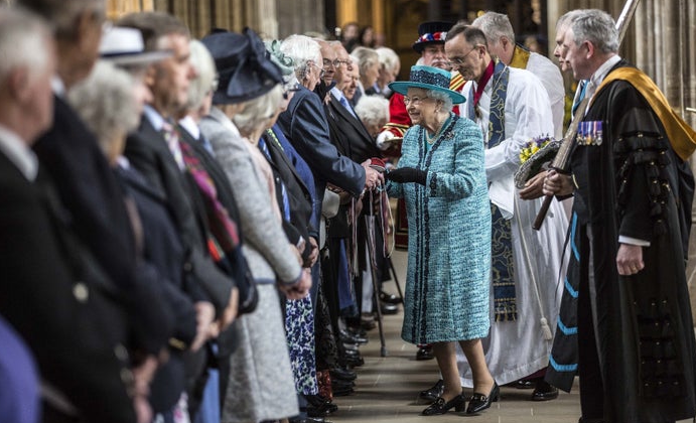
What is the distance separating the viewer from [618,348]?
9.33m

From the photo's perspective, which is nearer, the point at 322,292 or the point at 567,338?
the point at 567,338

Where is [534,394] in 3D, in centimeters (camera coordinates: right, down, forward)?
(93, 91, 1202)

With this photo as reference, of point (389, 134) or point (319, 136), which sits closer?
point (319, 136)

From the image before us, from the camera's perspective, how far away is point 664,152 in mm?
9037

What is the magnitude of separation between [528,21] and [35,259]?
1054 inches

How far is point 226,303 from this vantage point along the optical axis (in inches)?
241

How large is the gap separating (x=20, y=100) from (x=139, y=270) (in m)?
0.68

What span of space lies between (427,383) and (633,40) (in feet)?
22.3

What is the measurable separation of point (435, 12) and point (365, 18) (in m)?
20.0

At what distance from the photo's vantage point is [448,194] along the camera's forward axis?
1096 centimetres

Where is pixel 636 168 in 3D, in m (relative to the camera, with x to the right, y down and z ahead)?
(1.08, -0.16, 9.02)

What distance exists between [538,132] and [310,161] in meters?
1.49

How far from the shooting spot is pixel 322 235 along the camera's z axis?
1189 centimetres

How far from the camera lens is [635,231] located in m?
8.97

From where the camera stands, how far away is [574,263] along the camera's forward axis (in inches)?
391

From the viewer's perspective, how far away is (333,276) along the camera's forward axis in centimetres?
1274

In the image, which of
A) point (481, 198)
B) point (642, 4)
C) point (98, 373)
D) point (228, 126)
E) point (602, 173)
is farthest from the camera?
point (642, 4)

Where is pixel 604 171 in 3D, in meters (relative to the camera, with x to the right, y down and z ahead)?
(1.00, -0.15, 9.36)

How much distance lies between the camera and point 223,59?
7806 millimetres

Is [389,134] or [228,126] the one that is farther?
[389,134]

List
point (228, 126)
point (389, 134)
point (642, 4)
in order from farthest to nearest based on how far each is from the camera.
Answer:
point (642, 4) > point (389, 134) > point (228, 126)

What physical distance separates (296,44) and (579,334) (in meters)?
2.39
